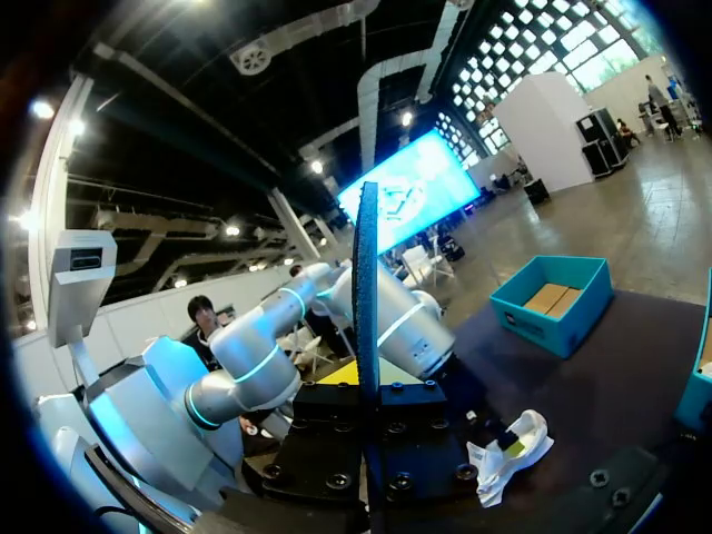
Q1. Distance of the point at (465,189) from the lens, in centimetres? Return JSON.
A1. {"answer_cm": 159.2}

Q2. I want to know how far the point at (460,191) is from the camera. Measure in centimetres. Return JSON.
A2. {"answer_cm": 161.4}

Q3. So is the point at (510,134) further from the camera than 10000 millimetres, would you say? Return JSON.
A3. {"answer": false}

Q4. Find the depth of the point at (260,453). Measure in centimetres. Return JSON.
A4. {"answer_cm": 199.5}

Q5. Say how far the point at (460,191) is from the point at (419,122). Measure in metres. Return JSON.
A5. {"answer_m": 6.587}

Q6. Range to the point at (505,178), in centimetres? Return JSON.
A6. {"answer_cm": 594.6}

